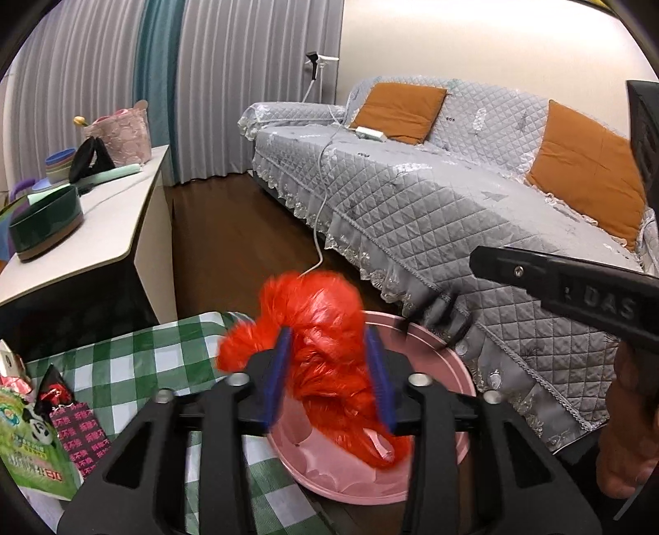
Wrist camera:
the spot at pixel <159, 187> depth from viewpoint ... 51.0cm
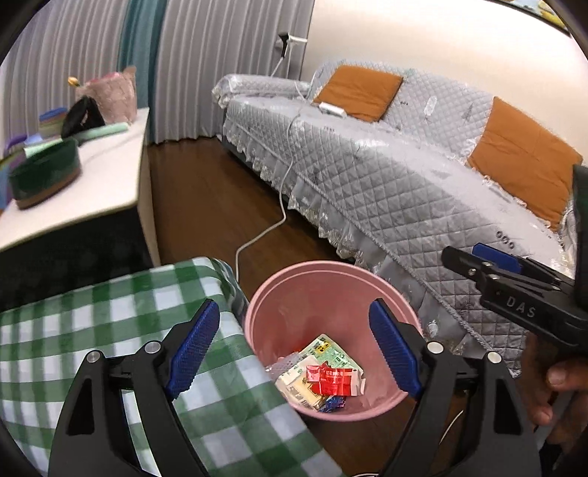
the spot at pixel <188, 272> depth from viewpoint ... 26.3cm
